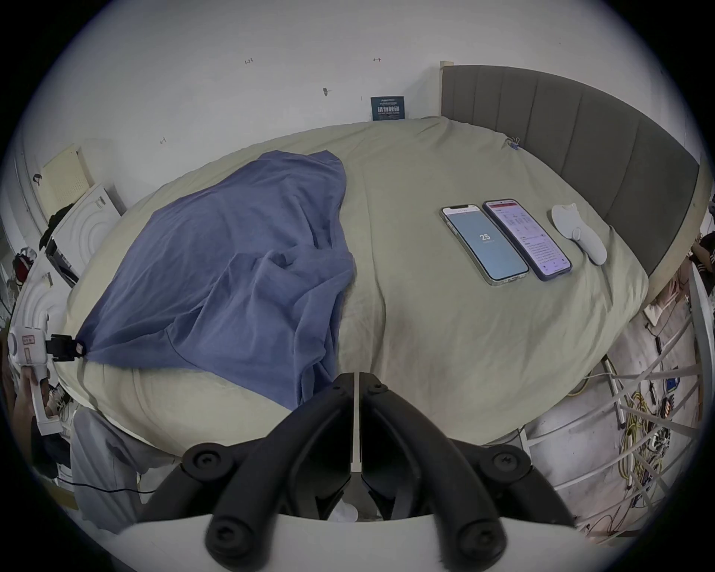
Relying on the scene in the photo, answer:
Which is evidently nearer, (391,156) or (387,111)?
(391,156)

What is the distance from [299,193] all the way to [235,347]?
26.1cm

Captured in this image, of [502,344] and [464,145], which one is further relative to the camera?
[464,145]

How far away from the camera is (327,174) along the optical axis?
357 mm

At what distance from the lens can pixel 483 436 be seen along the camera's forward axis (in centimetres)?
12.5

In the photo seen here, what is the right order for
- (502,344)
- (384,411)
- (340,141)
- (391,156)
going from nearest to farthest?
1. (384,411)
2. (502,344)
3. (391,156)
4. (340,141)

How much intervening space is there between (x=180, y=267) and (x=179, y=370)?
170mm

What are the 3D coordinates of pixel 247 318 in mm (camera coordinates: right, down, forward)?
(-111, 33, 191)

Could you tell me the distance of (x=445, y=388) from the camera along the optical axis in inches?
6.00

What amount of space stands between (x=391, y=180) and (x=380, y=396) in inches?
14.38

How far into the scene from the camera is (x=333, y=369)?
167 millimetres

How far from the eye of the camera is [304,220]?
281 mm

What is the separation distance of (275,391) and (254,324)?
65mm

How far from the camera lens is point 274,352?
17.3 centimetres

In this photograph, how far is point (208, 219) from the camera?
328mm

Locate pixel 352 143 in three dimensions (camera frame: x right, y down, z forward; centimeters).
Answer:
(-1.5, -40.5, 51.0)

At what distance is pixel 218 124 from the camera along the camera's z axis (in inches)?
28.93
